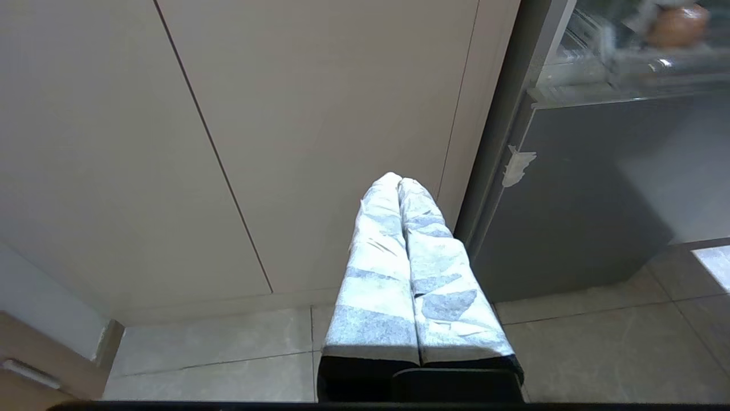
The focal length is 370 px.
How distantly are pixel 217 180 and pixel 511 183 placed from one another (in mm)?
592

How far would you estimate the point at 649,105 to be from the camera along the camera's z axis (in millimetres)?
655

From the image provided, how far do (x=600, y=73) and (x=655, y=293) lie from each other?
0.985 metres

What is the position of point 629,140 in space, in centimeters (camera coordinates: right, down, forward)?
(51.9, -12.4, 71.4)

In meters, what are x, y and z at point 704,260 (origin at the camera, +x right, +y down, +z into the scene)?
(1.253, 0.199, 1.345)

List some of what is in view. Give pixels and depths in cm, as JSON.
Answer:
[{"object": "tiled floor", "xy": [599, 354], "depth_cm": 113.1}]

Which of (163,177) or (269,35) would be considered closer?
(269,35)

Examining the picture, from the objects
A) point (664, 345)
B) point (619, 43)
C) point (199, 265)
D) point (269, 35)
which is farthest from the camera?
point (664, 345)

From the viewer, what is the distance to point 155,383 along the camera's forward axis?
3.512 ft

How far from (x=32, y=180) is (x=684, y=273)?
6.138ft

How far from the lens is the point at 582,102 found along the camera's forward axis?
25.06 inches

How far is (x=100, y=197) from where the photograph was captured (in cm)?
74.3

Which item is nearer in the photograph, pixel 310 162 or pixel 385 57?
pixel 385 57

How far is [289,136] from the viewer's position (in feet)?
2.284

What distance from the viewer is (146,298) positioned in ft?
3.468

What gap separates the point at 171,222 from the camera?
0.828 metres

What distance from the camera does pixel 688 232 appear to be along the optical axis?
124.9cm

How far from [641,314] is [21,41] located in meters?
1.647
